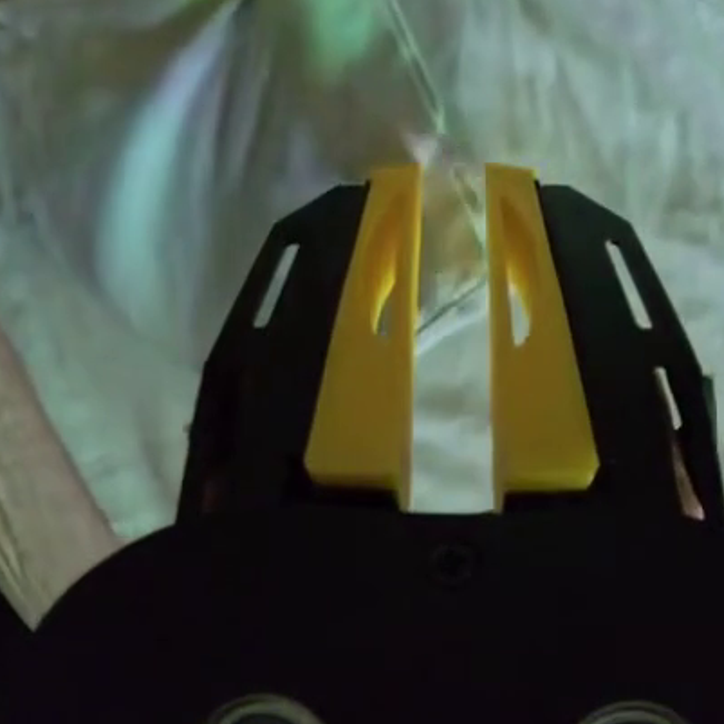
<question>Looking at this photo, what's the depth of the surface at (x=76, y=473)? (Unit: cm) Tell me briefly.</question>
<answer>Close to 23.4 cm.</answer>
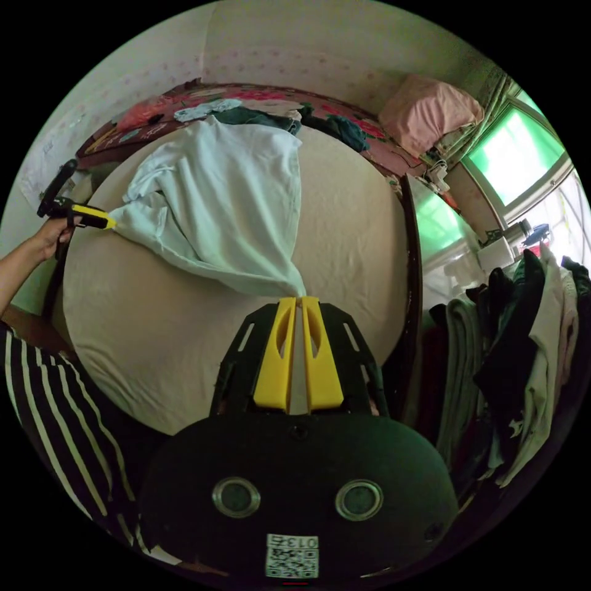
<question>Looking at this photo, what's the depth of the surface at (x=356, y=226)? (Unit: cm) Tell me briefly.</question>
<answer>Close to 32.9 cm.</answer>
